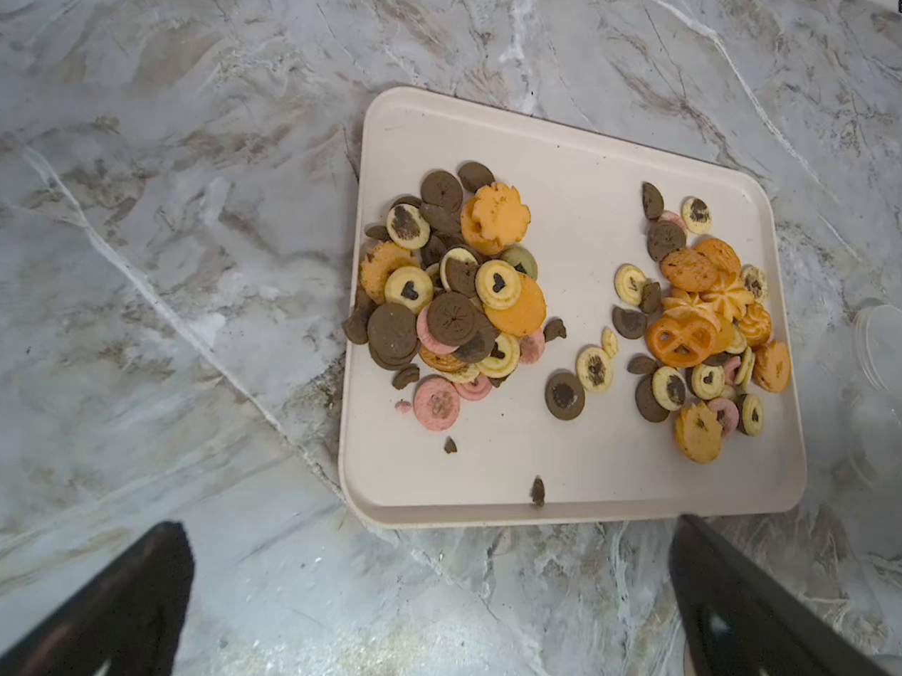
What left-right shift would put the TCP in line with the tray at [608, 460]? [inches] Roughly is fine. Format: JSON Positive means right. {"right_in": 5}
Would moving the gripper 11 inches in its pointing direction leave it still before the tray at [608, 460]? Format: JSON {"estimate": false}
